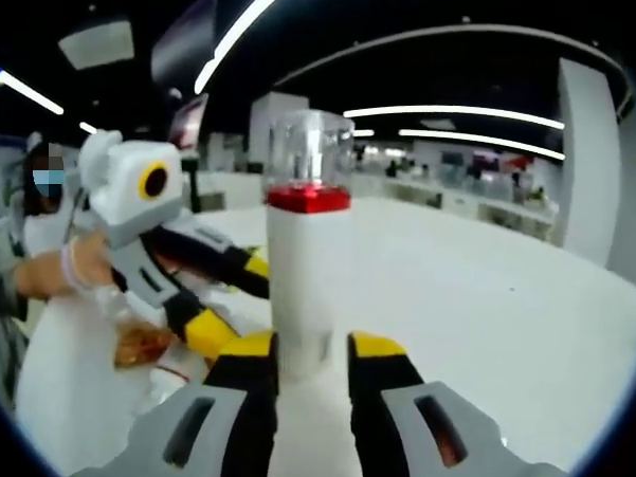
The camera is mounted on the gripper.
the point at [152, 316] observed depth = 11.1 centimetres
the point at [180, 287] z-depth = 13.1 centimetres
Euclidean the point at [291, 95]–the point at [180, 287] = 511.9 centimetres
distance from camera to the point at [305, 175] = 10.0 centimetres
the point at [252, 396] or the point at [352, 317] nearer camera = the point at [252, 396]
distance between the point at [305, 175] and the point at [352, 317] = 17.3 centimetres
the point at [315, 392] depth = 13.6 centimetres
